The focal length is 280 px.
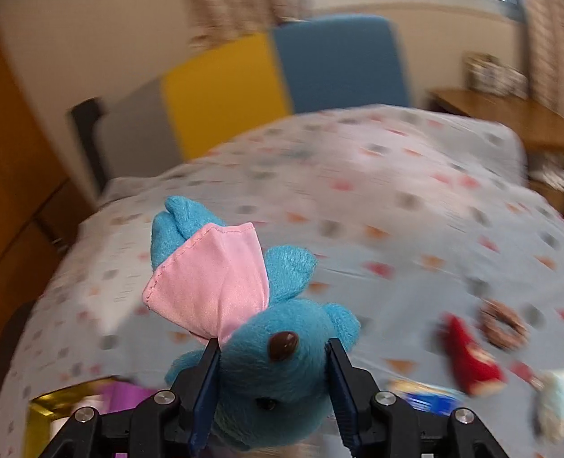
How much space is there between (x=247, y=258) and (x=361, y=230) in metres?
0.323

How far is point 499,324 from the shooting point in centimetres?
24.8

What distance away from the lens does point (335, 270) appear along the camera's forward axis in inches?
15.38

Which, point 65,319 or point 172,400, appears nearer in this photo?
point 172,400

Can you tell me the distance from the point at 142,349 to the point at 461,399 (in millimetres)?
450

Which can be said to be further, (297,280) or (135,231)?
(135,231)

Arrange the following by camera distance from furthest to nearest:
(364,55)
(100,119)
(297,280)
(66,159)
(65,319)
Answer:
(66,159)
(100,119)
(364,55)
(65,319)
(297,280)

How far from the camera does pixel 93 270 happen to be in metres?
0.546

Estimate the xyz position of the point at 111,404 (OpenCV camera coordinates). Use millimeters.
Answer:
(-142, 138, 161)

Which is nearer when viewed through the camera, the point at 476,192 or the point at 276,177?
the point at 476,192

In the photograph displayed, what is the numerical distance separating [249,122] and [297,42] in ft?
0.993

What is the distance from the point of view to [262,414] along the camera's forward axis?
100 millimetres

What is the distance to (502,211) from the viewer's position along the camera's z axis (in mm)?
382

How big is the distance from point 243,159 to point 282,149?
0.435 ft

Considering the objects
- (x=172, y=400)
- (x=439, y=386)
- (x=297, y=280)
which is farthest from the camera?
(x=439, y=386)

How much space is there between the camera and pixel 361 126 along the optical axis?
60.7 cm

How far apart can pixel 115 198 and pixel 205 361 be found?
3.652 feet

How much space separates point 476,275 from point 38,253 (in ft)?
5.231

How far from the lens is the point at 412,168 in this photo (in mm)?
438

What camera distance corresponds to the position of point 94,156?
101.2 centimetres

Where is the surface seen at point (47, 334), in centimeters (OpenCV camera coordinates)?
(-58.7, 23.4, 46.3)

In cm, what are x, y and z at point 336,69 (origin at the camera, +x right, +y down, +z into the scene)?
(16.1, -48.3, 72.2)

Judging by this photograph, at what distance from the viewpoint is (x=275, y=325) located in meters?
0.108
